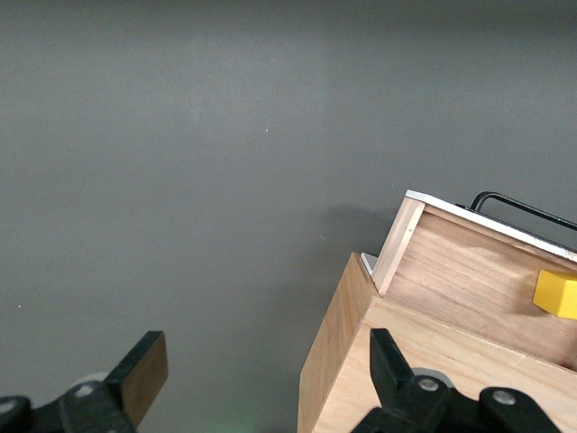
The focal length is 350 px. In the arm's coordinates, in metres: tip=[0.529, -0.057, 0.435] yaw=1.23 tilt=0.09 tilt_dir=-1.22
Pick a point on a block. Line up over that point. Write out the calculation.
Block: pixel (557, 292)
Where the gripper would land: (304, 218)
Gap right in the picture ≈ 0.328 m
Gap up in the picture ≈ -0.077 m
Picture right, in the arm's axes = (cos(yaw), sin(yaw)) = (cos(1.23), sin(1.23)) = (0.334, 0.942)
Picture up, in the arm's axes = (-sin(yaw), cos(yaw)) = (-0.942, 0.334)
Move = gap right × picture right + gap up × picture up = 0.328 × (0.334, 0.942) + (-0.077) × (-0.942, 0.334) = (0.182, 0.283) m
Target = tip + move = (0.529, -0.057) + (0.182, 0.283) = (0.711, 0.226) m
Distance to move = √(0.182² + 0.283²) = 0.336 m
Lined up to begin with (within 0.02 m)? 0.336 ≥ 0.02, so no
